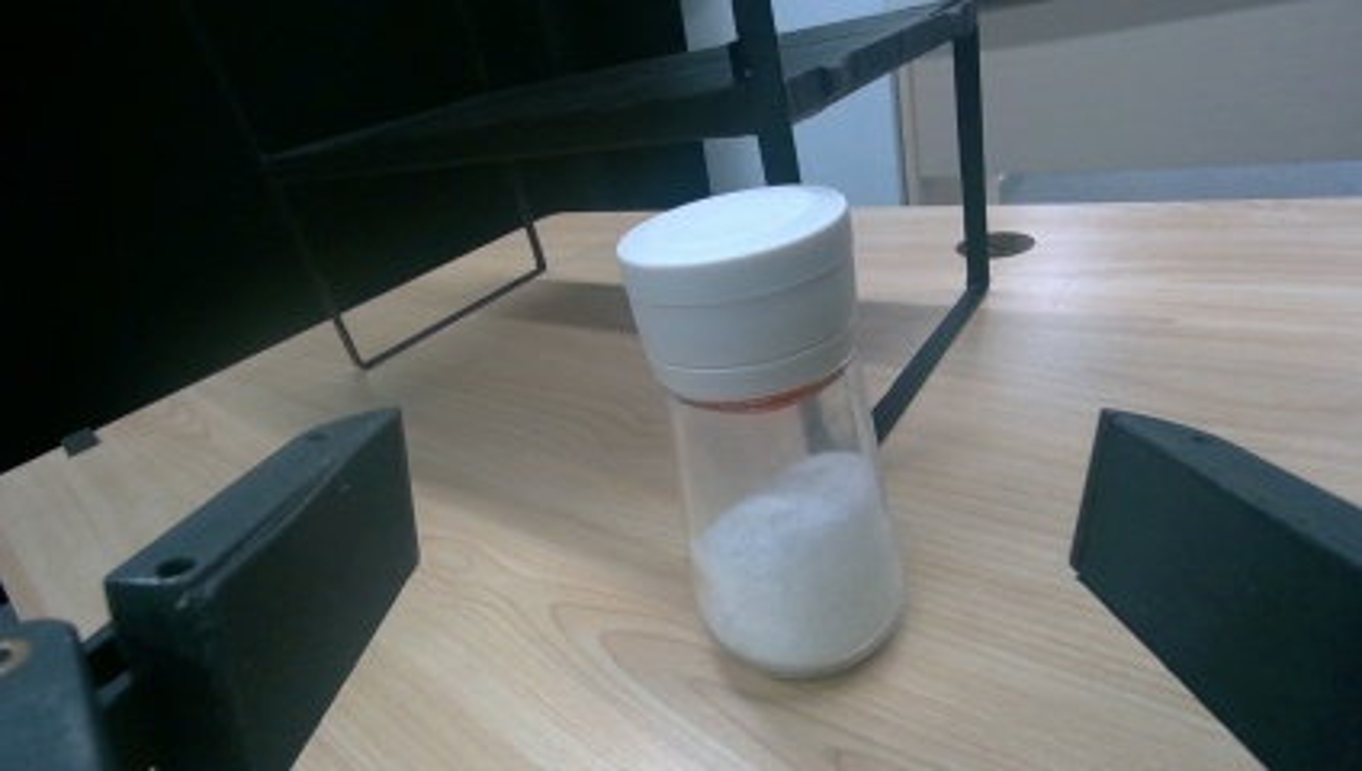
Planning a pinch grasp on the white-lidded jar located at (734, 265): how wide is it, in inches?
2.0 in
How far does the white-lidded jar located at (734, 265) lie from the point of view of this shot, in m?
0.150 m
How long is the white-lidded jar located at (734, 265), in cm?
13.9 cm
